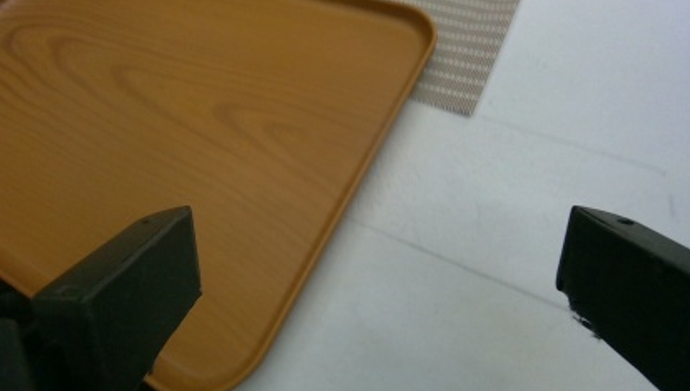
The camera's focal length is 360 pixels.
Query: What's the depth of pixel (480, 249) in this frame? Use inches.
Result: 7.1
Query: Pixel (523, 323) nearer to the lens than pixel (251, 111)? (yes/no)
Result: yes
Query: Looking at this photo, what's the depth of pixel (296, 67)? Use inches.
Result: 9.7
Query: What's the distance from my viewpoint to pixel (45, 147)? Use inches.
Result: 9.4
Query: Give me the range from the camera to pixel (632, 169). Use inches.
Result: 7.6
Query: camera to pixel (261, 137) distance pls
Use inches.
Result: 8.7
